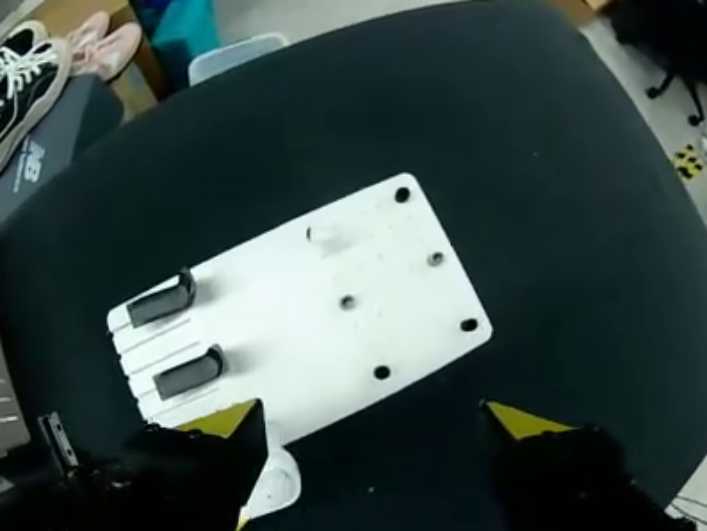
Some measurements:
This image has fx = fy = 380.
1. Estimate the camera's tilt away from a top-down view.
12°
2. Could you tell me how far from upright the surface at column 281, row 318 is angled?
90°
